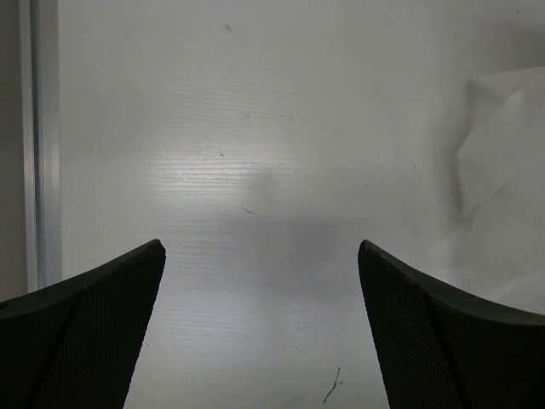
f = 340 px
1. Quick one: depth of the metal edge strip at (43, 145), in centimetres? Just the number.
32.0
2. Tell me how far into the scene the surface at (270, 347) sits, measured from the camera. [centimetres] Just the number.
32.5
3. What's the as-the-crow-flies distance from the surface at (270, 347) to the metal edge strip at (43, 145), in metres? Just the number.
0.294
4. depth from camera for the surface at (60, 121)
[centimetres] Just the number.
30.5
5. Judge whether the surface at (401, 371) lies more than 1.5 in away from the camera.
yep
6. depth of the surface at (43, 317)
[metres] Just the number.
0.071
